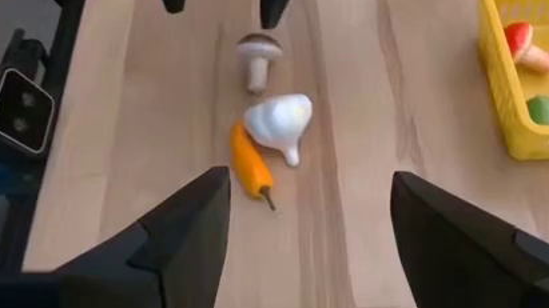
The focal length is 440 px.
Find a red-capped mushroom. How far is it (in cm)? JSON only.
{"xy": [532, 58], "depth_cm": 24.2}
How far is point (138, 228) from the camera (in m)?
0.072
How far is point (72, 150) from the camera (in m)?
0.281
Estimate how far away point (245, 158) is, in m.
0.244
